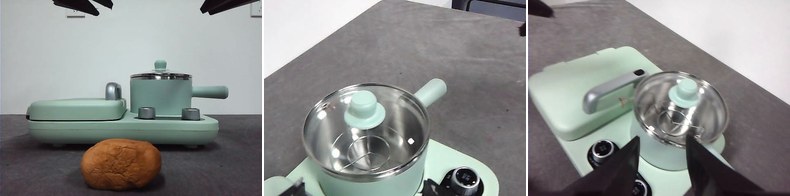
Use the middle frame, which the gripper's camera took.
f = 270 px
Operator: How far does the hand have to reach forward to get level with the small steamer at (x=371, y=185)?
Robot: Looks like 14.2 cm.
